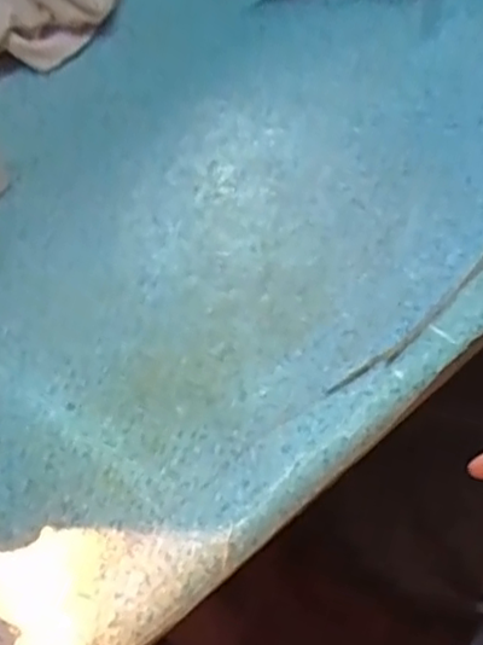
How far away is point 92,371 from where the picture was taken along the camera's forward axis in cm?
29.6

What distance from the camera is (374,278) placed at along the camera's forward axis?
0.30m

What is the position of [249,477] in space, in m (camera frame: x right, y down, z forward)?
(0.003, 0.054, 0.263)

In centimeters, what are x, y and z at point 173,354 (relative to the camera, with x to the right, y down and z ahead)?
(-2.5, 1.3, 29.4)

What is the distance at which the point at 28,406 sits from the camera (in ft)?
0.95

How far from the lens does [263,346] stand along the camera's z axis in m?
0.29

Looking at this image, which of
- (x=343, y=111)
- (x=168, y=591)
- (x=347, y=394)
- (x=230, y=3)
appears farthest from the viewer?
(x=230, y=3)

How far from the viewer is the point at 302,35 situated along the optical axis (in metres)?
0.37

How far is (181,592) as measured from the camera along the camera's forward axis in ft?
0.81

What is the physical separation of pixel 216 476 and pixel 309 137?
154 mm

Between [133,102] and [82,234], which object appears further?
[133,102]

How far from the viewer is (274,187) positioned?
0.33 metres

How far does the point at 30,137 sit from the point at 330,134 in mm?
130

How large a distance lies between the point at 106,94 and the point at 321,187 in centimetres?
11.3

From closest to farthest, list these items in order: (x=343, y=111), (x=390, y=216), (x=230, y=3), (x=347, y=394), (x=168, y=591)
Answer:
(x=168, y=591)
(x=347, y=394)
(x=390, y=216)
(x=343, y=111)
(x=230, y=3)

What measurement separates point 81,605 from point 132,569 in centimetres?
2.0

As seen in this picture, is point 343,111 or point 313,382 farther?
point 343,111

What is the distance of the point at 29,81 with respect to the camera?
1.248 ft

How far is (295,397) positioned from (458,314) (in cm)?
6.9

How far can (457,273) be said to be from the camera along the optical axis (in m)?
0.29

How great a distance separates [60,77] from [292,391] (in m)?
0.19

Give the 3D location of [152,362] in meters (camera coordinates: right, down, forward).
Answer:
(-0.032, 0.016, 0.294)

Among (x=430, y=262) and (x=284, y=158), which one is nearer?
(x=430, y=262)
